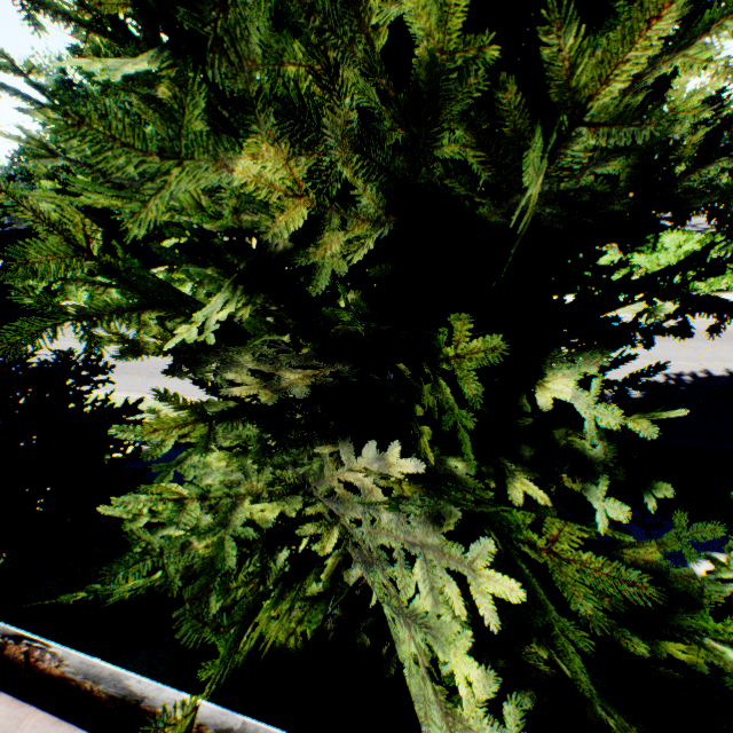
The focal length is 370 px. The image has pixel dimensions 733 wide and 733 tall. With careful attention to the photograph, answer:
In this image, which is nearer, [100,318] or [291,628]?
[100,318]

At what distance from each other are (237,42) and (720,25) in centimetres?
99

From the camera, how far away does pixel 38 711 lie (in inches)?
48.3

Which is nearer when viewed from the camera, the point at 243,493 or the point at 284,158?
the point at 284,158

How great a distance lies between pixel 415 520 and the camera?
152 cm

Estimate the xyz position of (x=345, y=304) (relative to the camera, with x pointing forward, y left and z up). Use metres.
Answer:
(1.43, 0.08, 0.24)

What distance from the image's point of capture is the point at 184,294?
1838 mm

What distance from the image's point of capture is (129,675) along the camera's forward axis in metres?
1.41

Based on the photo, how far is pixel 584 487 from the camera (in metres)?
1.92

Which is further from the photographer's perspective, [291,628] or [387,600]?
[291,628]

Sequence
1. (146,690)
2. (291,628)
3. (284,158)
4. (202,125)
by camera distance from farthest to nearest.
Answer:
(291,628) > (202,125) > (146,690) > (284,158)

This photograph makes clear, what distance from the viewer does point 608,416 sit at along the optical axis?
4.80ft

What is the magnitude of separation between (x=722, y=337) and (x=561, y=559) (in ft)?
50.8

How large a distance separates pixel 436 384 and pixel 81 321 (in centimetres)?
137

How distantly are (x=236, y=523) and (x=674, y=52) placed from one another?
2.04 metres

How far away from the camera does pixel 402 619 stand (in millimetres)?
1396

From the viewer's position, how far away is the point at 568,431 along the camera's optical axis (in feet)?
6.61

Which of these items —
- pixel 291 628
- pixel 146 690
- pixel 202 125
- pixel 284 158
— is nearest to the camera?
pixel 284 158

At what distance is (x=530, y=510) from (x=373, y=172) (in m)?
1.90

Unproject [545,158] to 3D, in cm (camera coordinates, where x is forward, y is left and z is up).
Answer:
(84, -41, 48)

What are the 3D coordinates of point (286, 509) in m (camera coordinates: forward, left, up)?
(1.83, 0.40, -0.71)

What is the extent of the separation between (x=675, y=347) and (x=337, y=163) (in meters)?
14.3

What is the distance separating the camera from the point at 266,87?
82 centimetres
